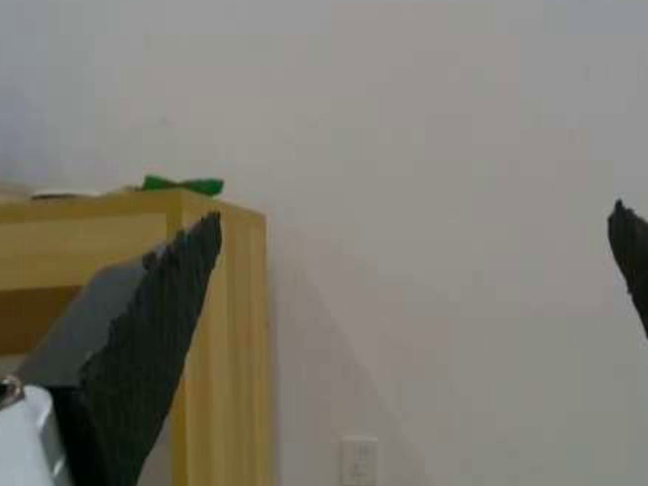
> How far away from the viewer does the tabletop at 44,240 sit?
30 inches
> How far away from the viewer does the surface at 293,230 sit?
46 inches
> How far away from the viewer does the surface at 381,132 sit?
44 inches
> How far away from the viewer does the surface at 374,412 sit?
45 inches
> How far away from the viewer does the surface at 644,0 sit?
40 inches
> How far away from the viewer does the surface at 569,175 sit?
42 inches
> The surface at 519,324 — depth?
43 inches
